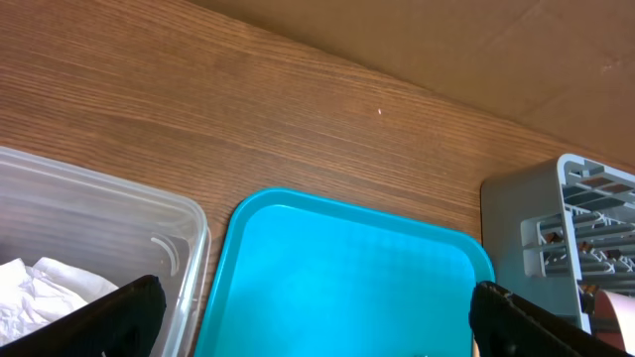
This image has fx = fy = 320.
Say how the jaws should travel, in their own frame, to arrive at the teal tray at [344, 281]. Right 1.1 in, down 6.6 in and forward 7.1 in
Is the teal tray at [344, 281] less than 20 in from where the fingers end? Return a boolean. True
